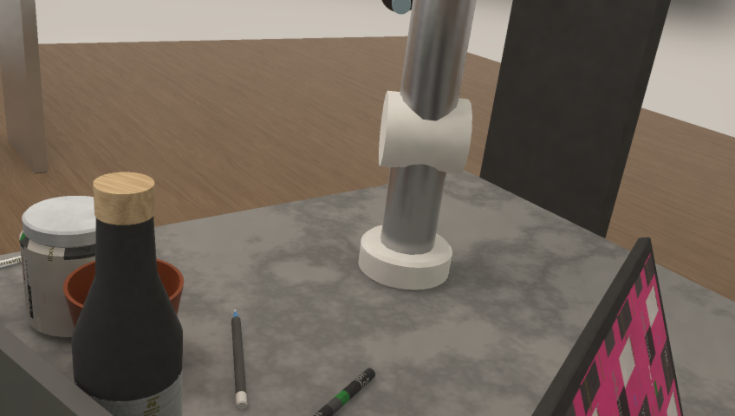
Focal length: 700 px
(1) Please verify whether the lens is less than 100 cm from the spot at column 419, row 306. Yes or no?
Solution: yes
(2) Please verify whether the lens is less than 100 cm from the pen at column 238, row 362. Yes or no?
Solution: yes
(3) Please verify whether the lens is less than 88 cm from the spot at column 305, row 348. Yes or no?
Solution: yes
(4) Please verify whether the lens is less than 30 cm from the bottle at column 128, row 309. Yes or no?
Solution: no
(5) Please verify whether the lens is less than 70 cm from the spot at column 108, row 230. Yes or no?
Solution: yes
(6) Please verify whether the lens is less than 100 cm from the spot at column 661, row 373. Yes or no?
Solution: yes
